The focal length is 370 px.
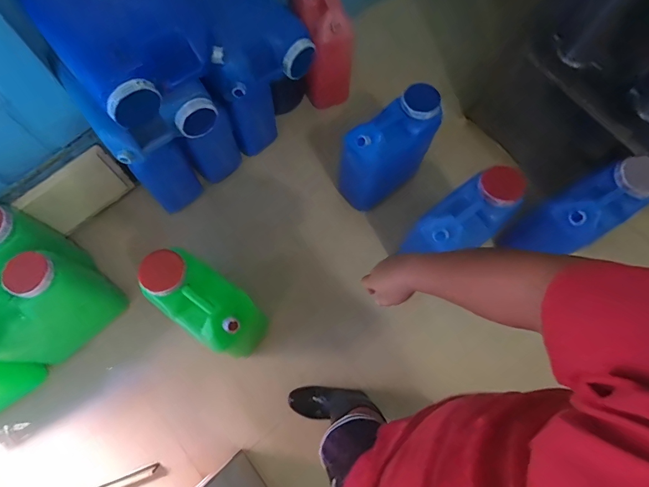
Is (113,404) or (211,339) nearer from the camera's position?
(211,339)

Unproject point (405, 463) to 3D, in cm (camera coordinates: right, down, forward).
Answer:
(8.9, 24.3, 41.5)

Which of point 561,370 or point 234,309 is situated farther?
point 234,309

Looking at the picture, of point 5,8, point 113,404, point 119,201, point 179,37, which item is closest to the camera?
point 179,37

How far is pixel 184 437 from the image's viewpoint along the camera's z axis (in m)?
1.25

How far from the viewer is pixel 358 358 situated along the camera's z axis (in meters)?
1.42

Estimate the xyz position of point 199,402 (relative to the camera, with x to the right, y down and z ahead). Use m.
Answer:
(-0.450, 0.572, 1.325)

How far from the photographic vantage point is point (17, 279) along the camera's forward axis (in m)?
0.97

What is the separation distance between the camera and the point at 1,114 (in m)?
0.96

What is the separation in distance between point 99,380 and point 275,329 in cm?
64.5

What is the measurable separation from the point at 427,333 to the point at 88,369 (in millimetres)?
1197

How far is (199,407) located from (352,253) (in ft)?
2.58

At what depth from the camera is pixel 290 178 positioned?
4.698 ft

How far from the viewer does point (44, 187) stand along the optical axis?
122.1cm

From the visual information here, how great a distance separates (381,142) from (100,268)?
1156 mm

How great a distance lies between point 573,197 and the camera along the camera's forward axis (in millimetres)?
1226

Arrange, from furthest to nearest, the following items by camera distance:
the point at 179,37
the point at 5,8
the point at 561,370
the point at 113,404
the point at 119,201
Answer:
the point at 119,201 → the point at 113,404 → the point at 5,8 → the point at 179,37 → the point at 561,370

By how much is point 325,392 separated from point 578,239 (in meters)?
0.92

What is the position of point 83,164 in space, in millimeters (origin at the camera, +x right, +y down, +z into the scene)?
(-838, -275, 1260)

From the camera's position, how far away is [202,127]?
1.08 metres

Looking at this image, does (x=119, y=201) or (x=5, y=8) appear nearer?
(x=5, y=8)

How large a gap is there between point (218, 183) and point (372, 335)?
2.766 feet

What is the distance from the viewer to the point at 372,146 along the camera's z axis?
1157 mm
